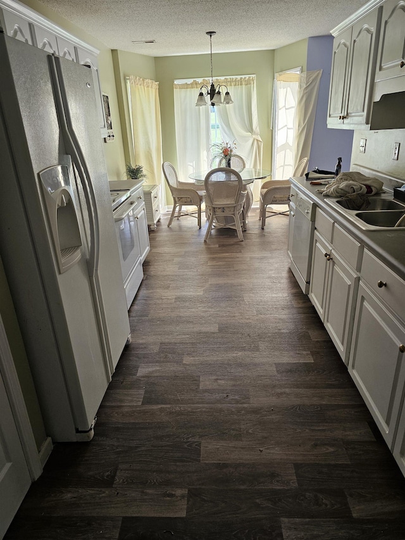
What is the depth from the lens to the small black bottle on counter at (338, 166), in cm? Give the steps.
Edges: (339, 157), (336, 176)
Physical span across the line of sight ≈ 17.8 cm
Span in pixels = √((339 - 336)² + (176 - 157)²) = 19 px
Focal length ≈ 360 px
Distance = focal length × physical span / span in pixels = 360 × 17.8 / 19 = 337.3 cm
